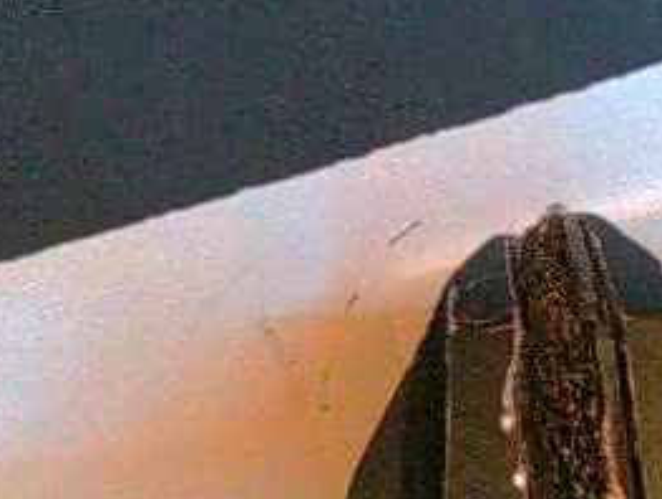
<question>What depth does the camera see the surface at 54,374 at? A rough figure will do. Tell me briefly.</question>
<answer>The camera sees the surface at 54,374 at a depth of 14 cm.</answer>
<question>What's the depth to the surface at 159,16? A rough figure will do. Tell me briefly.</question>
<answer>The surface at 159,16 lies at roughly 13 cm from the camera.</answer>
<question>Guess how far the surface at 655,167 is from the lens. A rough figure will do. Tell me briefly.</question>
<answer>The distance between the lens and the surface at 655,167 is 12 cm.</answer>
<question>Please tell me the depth of the surface at 134,422 as seen from the camera. A rough figure will do. Tell me briefly.</question>
<answer>Along the camera's viewing axis, the surface at 134,422 is 14 cm out.</answer>
<question>So how far away from us is the surface at 534,1 in this picture? A rough figure will do. Tell me briefly.</question>
<answer>Measured from the camera, the surface at 534,1 is 12 cm away.</answer>
<question>what depth is the surface at 54,195 at
A rough figure will do. Tell me briefly.</question>
<answer>Measured from the camera, the surface at 54,195 is 14 cm away.</answer>
